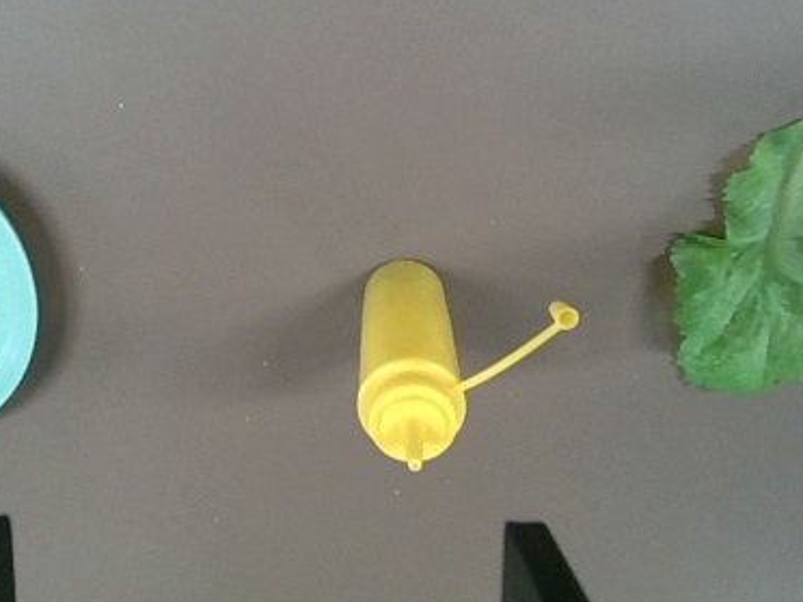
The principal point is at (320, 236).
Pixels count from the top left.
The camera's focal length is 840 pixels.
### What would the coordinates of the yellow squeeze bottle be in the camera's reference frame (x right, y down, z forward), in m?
(0.037, 0.054, 0.365)

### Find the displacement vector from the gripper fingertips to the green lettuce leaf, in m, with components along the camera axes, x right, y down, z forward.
(0.266, -0.043, 0.304)

